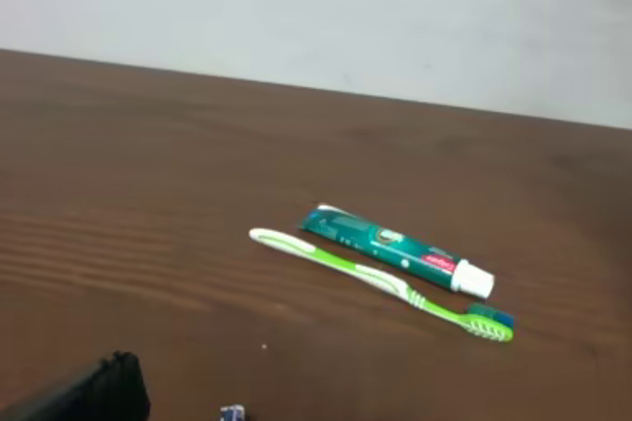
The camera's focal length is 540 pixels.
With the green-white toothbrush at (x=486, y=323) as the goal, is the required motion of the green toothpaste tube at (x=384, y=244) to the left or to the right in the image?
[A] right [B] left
A
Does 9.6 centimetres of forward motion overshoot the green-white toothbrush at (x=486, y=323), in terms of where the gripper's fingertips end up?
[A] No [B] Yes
A
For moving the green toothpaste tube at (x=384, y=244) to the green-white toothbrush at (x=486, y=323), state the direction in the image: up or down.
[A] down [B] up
A
